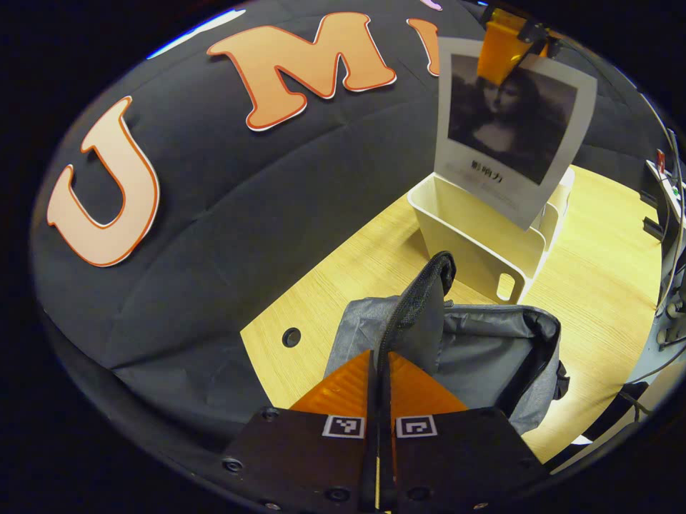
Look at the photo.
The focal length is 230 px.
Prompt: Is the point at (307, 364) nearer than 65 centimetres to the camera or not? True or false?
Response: True.

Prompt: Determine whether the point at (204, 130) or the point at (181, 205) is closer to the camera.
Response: The point at (204, 130) is closest.

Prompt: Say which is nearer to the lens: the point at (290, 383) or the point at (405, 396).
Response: The nearer one is the point at (405, 396).

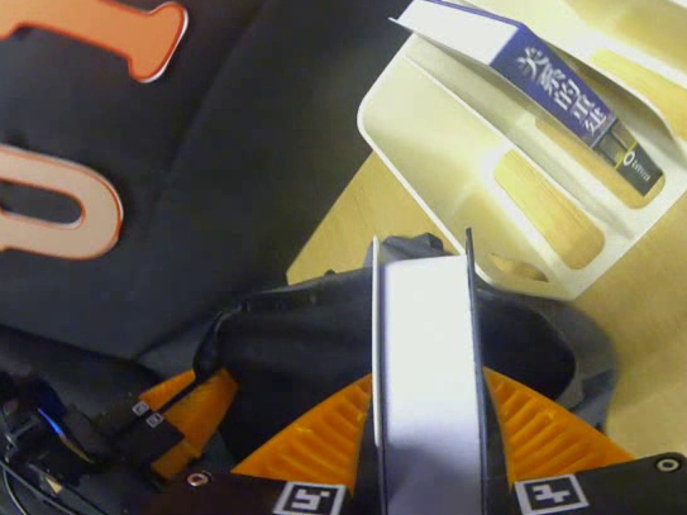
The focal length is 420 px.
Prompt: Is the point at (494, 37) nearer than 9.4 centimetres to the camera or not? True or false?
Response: False.

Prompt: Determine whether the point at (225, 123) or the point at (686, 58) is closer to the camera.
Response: The point at (686, 58) is closest.

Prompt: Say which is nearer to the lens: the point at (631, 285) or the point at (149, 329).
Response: The nearer one is the point at (631, 285).

